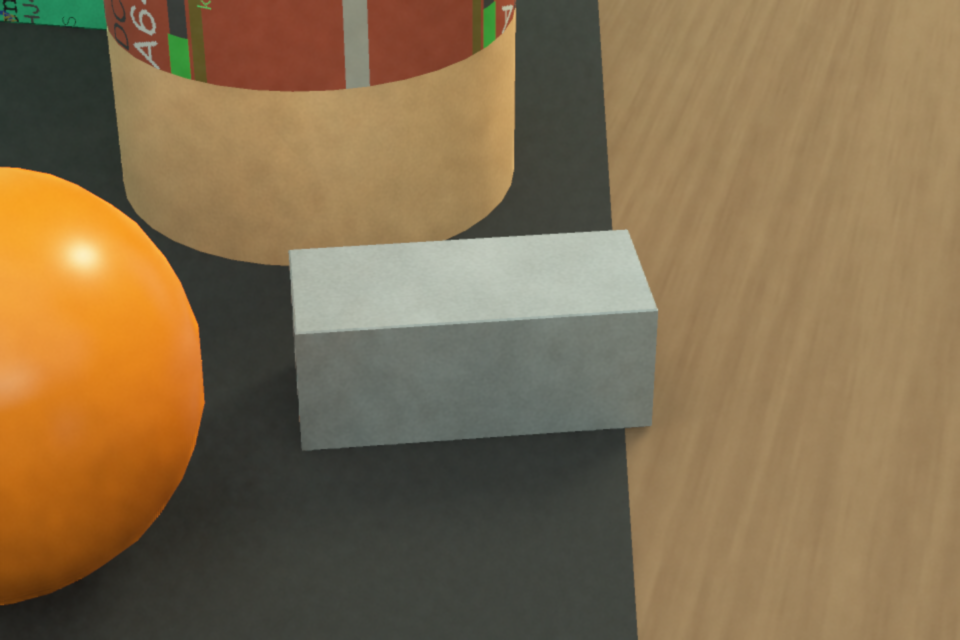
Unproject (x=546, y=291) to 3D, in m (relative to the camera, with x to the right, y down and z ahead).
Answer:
(0.012, -0.005, 0.349)

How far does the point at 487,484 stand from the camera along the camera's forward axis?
0.342 metres

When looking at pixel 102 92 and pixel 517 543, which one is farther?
pixel 102 92

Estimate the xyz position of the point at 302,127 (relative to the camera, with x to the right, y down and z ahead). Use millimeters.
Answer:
(-35, -38, 389)

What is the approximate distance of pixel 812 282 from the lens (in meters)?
0.401

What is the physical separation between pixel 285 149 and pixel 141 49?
1.42 inches

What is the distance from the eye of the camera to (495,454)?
0.350m

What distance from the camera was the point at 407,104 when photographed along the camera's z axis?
0.392 meters

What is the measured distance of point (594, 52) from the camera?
49.6 cm

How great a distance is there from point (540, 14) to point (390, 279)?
18.3 cm

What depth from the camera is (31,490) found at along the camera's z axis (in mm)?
281

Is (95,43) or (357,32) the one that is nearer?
(357,32)

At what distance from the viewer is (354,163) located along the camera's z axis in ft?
1.295

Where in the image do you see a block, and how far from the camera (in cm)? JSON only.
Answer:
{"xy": [471, 339], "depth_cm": 34.2}

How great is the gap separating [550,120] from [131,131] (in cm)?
10.4

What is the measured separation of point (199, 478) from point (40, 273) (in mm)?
70

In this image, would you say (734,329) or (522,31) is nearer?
(734,329)

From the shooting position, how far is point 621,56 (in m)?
0.495
